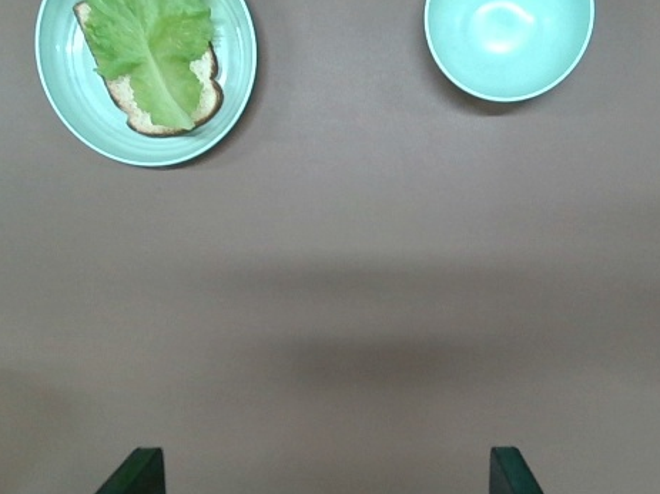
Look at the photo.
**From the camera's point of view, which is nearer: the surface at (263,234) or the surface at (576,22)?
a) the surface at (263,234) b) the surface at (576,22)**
b

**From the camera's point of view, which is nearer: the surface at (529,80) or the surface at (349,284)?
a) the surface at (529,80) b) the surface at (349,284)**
a

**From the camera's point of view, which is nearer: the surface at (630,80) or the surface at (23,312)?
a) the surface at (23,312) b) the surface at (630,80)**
b

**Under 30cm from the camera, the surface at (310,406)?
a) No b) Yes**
a

